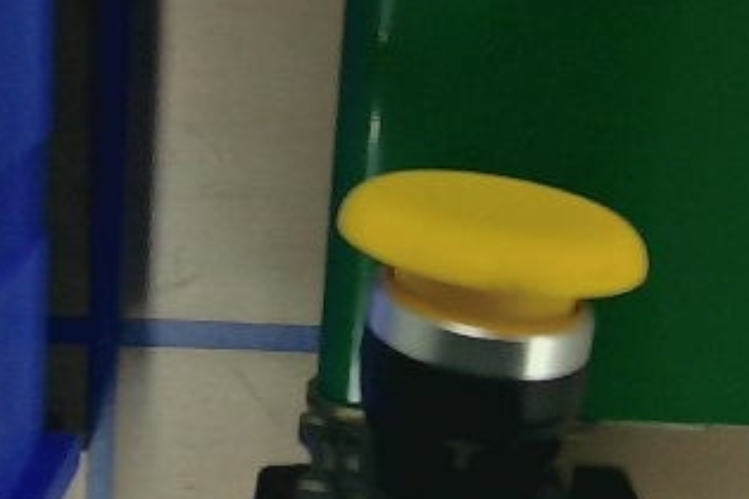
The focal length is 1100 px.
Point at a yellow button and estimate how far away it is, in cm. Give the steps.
Location: (512, 248)
Endpoints: (338, 222), (645, 271)
Apparent span = sqrt((645 - 338)**2 + (271 - 222)**2) = 311 px
Physical span ~ 4.6 cm
Depth = focal length * physical span / apparent span = 1100 * 4.6 / 311 = 16.3 cm
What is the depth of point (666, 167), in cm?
29.6
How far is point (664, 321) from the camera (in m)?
0.305
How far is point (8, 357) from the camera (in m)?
0.326
